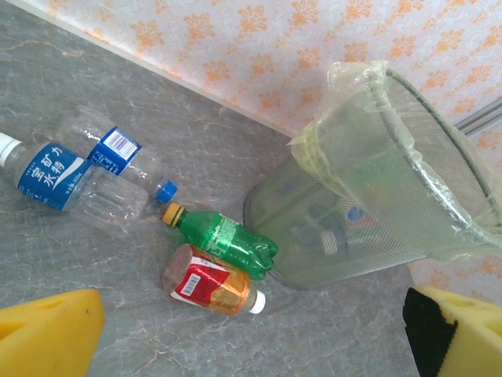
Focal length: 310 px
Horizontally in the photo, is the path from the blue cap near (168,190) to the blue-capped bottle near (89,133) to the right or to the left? Left
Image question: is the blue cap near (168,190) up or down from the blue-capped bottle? Down
